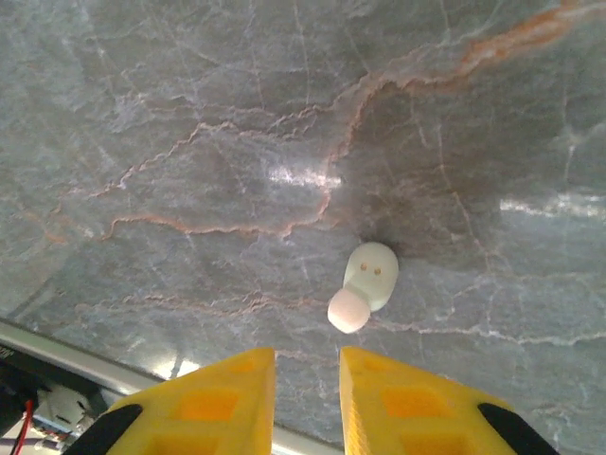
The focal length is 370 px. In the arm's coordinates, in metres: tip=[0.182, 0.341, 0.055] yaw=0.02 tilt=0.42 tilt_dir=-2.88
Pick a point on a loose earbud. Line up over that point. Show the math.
Loose earbud: at (365, 282)
Where the gripper would land: (331, 317)
Error right in the picture: about 0.007 m
Error up in the picture: about 0.010 m
Picture right, in the arm's axes = (cos(yaw), sin(yaw)) = (cos(0.02), sin(0.02)) = (1.000, 0.020)
Picture up, in the arm's axes = (-sin(yaw), cos(yaw)) = (-0.020, 1.000)
Move = error right * picture right + error up * picture up = 0.007 * (1.000, 0.020) + 0.010 * (-0.020, 1.000) = (0.007, 0.010) m
Goal = tip + move = (0.182, 0.341) + (0.007, 0.010) = (0.189, 0.351) m
Distance to move = sqrt(0.007^2 + 0.010^2) = 0.012 m
Lined up already (within 0.02 m)? 0.012 < 0.02, so yes
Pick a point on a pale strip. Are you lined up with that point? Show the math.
Pale strip: at (57, 346)
Where the gripper would land: (331, 317)
Error right in the picture: about -0.195 m
Error up in the picture: about -0.118 m
Picture right, in the arm's axes = (cos(yaw), sin(yaw)) = (cos(0.02), sin(0.02)) = (1.000, 0.020)
Picture up, in the arm's axes = (-sin(yaw), cos(yaw)) = (-0.020, 1.000)
Move = error right * picture right + error up * picture up = -0.195 * (1.000, 0.020) + (-0.118) * (-0.020, 1.000) = (-0.193, -0.122) m
Goal = tip + move = (0.182, 0.341) + (-0.193, -0.122) = (-0.011, 0.219) m
Distance to move = sqrt((-0.193)^2 + (-0.122)^2) = 0.228 m
Lined up (within 0.02 m)? 0.228 >= 0.02, so no
